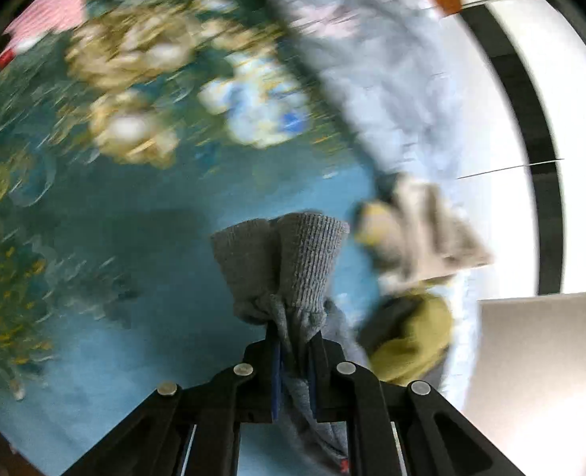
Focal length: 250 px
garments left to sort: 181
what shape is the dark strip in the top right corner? It's a long, curved band.
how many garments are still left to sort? 181 garments
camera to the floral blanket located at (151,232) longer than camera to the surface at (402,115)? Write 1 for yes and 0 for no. 0
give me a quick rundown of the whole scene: A black gripper is at a bunched-up piece of grey ribbed fabric over a blue-green floral cloth. More crumpled fabric in pale grey, beige and mustard yellow lies along the right side. Beyond that is a white surface with a dark band at the upper right.
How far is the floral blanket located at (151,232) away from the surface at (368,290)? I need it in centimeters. 39.4 centimeters.
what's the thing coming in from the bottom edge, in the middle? a black two-fingered gripper
